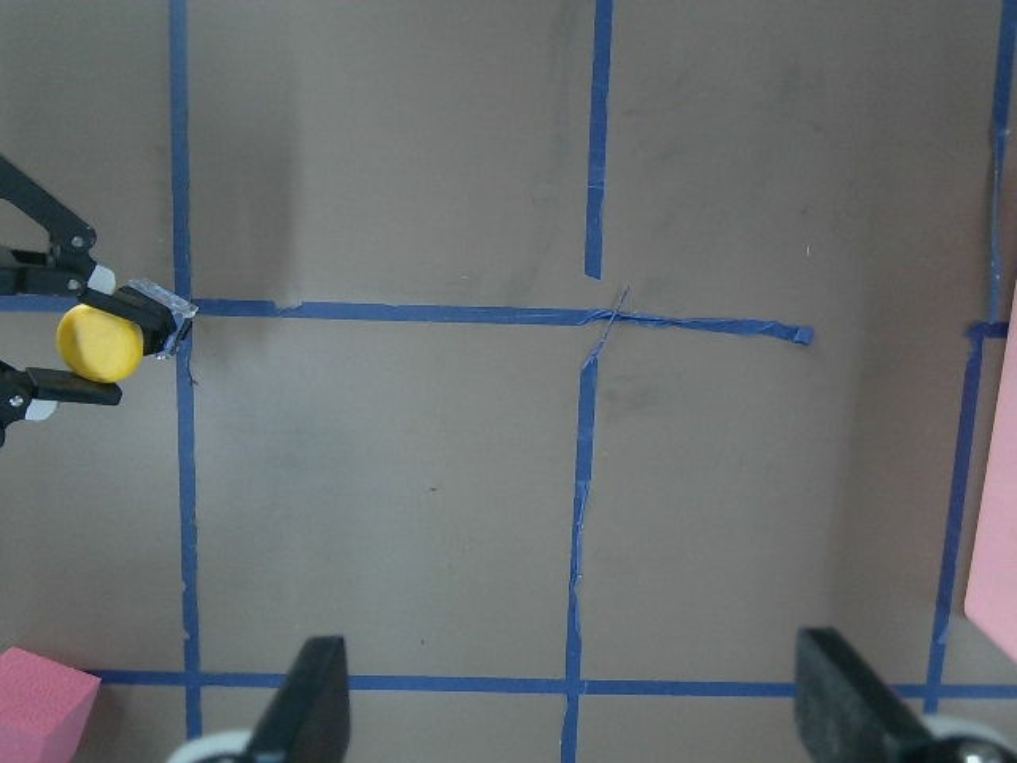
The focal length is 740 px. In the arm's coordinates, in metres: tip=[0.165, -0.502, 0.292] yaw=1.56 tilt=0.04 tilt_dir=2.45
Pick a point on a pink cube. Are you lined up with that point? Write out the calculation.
Pink cube: at (48, 698)
Where the gripper would land: (524, 443)
Offset right in the picture ≈ -0.285 m
Offset up in the picture ≈ -0.143 m
Picture right, in the arm's axes = (cos(yaw), sin(yaw)) = (cos(1.56), sin(1.56)) = (0.011, 1.000)
Picture up, in the arm's axes = (-sin(yaw), cos(yaw)) = (-1.000, 0.011)
Move = offset right × picture right + offset up × picture up = -0.285 × (0.011, 1.000) + (-0.143) × (-1.000, 0.011) = (0.140, -0.287) m
Target = tip + move = (0.165, -0.502) + (0.140, -0.287) = (0.305, -0.789) m
Distance to move = √(0.140² + (-0.287)²) = 0.319 m
Lined up (within 0.02 m)? 0.319 ≥ 0.02, so no
